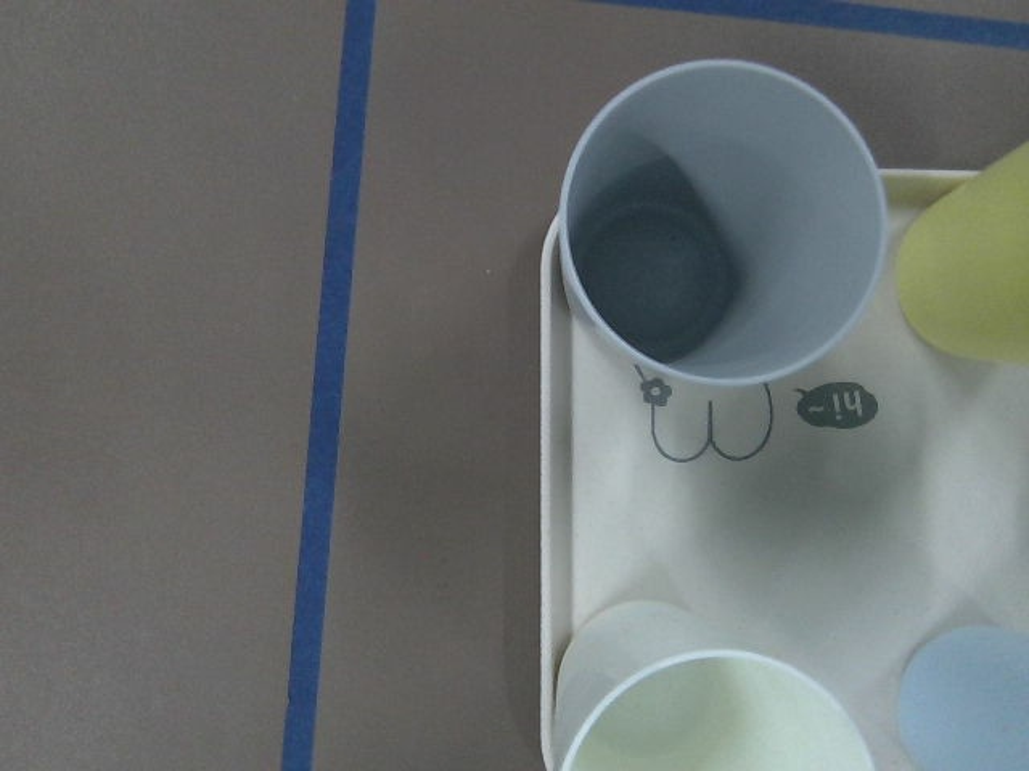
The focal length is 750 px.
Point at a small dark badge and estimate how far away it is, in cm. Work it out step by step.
Pixel: (838, 405)
Edges: (798, 405), (877, 405)
Apparent span = 877 − 798 = 79 px
True span ≈ 2.8 cm
Depth = focal length × true span / apparent span = 750 × 2.8 / 79 = 26.6 cm
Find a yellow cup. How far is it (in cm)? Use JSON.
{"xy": [962, 256], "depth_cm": 21.4}
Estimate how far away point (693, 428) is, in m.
0.255
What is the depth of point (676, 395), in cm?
25.5
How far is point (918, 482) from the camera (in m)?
0.259
